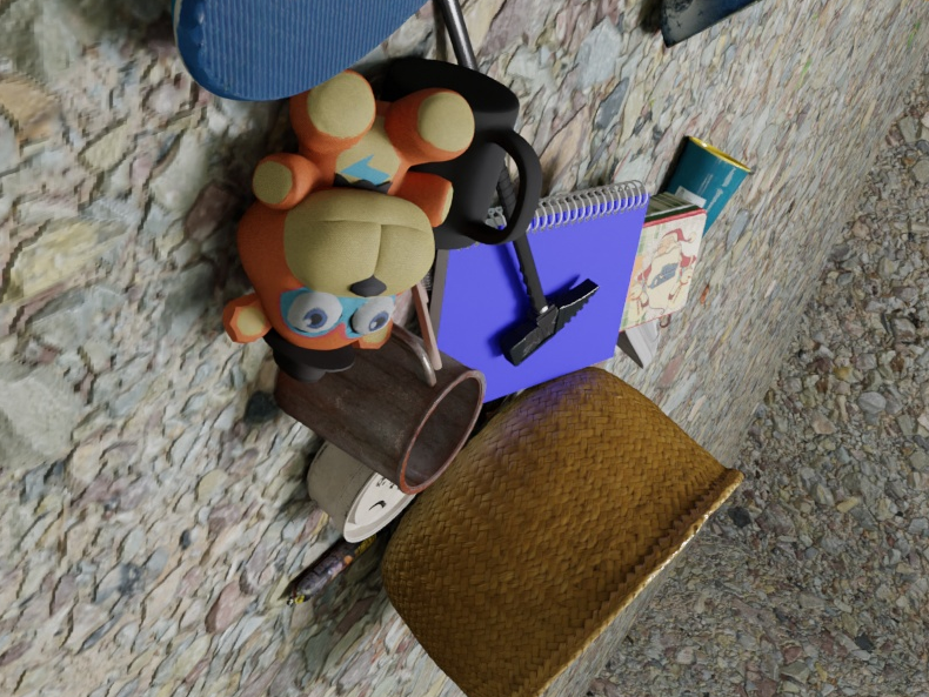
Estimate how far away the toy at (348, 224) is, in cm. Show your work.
Edge pixels: (408, 95), (315, 380)
Physical span ≈ 15.8 cm
Apparent span = √((408 - 315)² + (380 - 95)²) = 300 px
Focal length ≈ 1080 px
Distance = focal length × physical span / apparent span = 1080 × 15.8 / 300 = 56.9 cm
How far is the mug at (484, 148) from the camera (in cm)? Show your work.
Edge pixels: (432, 59), (505, 244)
Physical span ≈ 11.5 cm
Apparent span = √((505 - 432)² + (244 - 59)²) = 199 px
Distance = focal length × physical span / apparent span = 1080 × 11.5 / 199 = 62.4 cm
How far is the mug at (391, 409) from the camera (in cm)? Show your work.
Edge pixels: (281, 370), (441, 474)
Physical span ≈ 12.1 cm
Apparent span = √((441 - 281)² + (474 - 370)²) = 191 px
Distance = focal length × physical span / apparent span = 1080 × 12.1 / 191 = 68.4 cm
